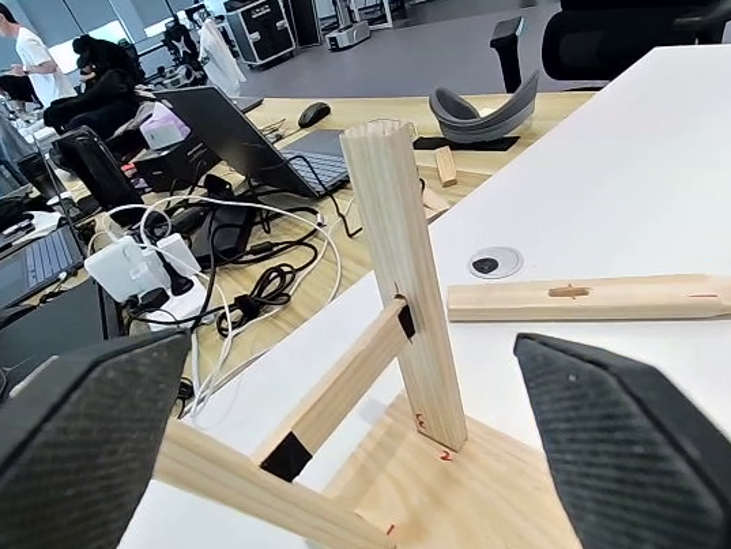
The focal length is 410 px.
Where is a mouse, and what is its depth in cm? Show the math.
Position in the image: (317, 109)
Opposite edges: (298, 123), (327, 104)
Apparent size = √((327 - 298)² + (123 - 104)²) = 35 px
Real size ≈ 9.8 cm
Depth = focal length · real size / apparent size = 410 · 9.8 / 35 = 114.8 cm
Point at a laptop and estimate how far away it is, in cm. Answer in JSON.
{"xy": [23, 273], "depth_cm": 94.4}
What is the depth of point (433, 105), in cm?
70.9
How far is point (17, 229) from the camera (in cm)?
120.0
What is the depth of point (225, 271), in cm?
66.5
